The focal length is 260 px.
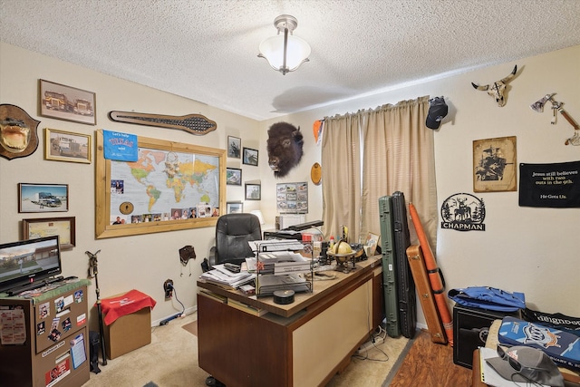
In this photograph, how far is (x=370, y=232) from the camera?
3010mm

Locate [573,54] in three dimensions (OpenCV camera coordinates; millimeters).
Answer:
(2240, -1097, 2084)

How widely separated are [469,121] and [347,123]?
1245mm

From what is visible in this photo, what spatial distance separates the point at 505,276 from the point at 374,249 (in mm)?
1121

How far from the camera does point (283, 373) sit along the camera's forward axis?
1.43m

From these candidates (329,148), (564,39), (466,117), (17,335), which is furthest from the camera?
(329,148)

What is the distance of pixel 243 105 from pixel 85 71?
5.41ft

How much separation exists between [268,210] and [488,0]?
322 cm

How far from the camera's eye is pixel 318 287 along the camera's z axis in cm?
177

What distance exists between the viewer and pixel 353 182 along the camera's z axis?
3.17 m

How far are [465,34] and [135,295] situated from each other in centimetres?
355

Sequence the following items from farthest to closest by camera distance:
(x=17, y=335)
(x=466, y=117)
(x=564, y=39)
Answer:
(x=466, y=117)
(x=564, y=39)
(x=17, y=335)

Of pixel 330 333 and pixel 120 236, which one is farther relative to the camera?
pixel 120 236

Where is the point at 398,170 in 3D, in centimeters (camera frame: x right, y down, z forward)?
(117, -25, 285)

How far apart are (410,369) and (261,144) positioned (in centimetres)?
329

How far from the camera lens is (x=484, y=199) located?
2.44 metres

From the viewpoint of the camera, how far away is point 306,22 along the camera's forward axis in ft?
5.85

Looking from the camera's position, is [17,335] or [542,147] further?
[542,147]

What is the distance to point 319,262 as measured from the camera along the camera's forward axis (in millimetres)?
2340

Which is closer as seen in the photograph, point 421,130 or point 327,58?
point 327,58

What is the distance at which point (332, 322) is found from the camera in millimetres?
1835

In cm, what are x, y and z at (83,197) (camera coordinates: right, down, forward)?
(-186, 3, 238)

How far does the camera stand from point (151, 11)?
167 cm
